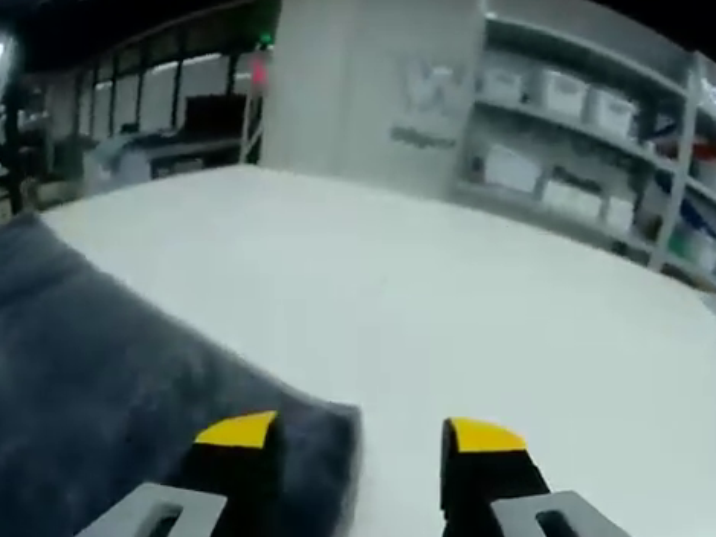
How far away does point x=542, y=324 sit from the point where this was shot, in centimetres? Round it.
about 33 cm
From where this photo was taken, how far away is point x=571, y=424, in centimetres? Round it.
about 19 cm
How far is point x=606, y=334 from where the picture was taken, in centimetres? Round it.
about 32 cm
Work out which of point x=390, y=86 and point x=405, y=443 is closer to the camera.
point x=405, y=443
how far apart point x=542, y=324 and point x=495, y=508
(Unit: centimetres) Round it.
about 33 cm
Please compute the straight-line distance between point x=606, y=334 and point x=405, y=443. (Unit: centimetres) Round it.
about 32 cm
